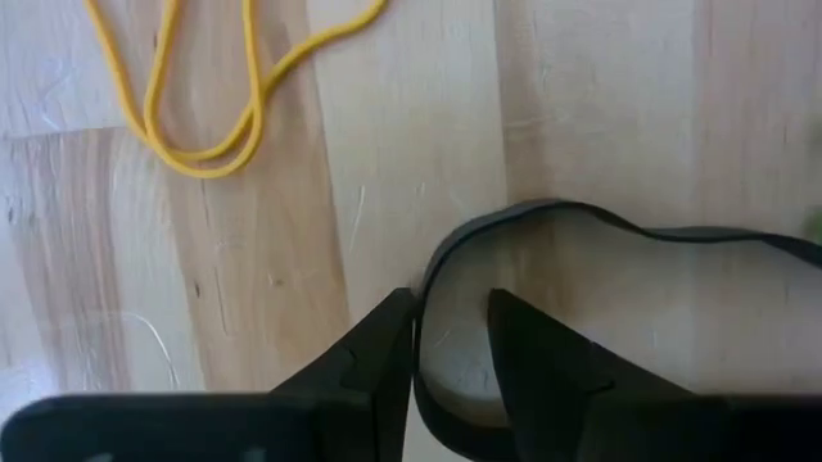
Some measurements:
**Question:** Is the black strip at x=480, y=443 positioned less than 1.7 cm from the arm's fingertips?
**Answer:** No.

